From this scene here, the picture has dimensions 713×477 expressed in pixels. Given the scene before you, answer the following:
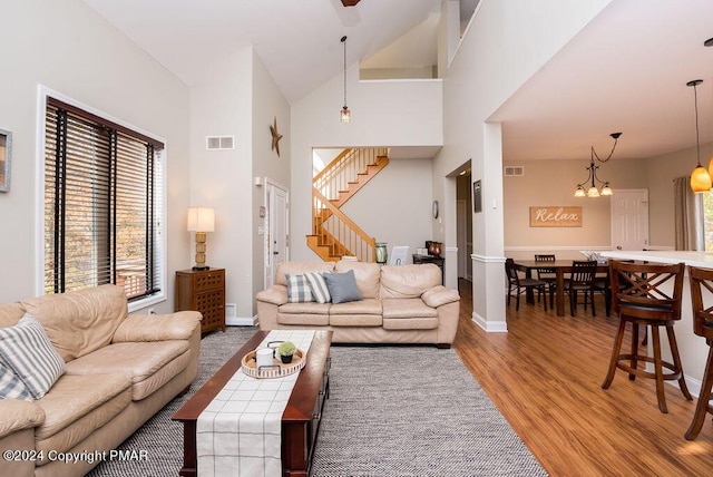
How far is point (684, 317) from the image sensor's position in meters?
2.71

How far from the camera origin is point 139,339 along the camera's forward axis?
2588mm

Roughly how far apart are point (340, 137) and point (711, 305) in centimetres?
575

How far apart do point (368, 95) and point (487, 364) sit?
17.8 ft

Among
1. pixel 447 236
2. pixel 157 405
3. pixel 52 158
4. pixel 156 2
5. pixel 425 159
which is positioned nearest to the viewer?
pixel 157 405

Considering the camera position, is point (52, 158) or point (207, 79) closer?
point (52, 158)

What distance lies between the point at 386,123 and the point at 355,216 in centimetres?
243

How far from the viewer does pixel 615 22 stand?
7.93ft

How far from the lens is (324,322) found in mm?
3754

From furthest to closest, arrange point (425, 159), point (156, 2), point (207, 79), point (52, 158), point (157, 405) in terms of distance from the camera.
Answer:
point (425, 159) → point (207, 79) → point (156, 2) → point (52, 158) → point (157, 405)

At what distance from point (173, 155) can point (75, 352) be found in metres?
2.88

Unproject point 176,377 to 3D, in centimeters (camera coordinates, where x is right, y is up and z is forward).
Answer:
(-131, -101, 249)

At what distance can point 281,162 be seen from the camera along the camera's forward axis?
6227mm

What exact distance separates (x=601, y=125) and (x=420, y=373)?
14.0 ft

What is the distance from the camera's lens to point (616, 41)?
2641 millimetres

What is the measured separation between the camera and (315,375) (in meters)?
2.03

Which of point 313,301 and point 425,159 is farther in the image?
point 425,159

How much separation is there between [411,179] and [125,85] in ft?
19.4

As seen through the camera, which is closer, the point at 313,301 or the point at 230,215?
the point at 313,301

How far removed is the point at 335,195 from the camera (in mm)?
8320

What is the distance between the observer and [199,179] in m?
4.79

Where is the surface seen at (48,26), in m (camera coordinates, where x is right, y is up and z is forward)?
(-2.44, 1.68, 2.71)

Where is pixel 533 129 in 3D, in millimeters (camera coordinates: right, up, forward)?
(2560, 1574, 4953)
